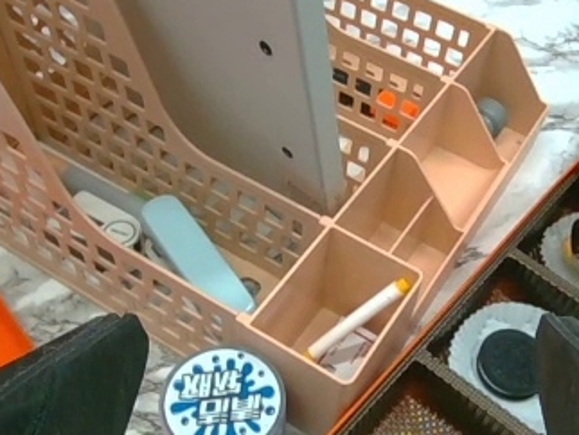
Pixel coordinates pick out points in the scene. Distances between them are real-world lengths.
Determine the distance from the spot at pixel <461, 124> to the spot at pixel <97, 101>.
9.9in

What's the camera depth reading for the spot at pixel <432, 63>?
23.4in

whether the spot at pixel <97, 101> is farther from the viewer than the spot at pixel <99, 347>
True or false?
true

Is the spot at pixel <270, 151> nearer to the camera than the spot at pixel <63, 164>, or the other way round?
the spot at pixel <270, 151>

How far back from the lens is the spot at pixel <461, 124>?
20.2in

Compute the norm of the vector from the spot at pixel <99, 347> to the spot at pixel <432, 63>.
20.2in

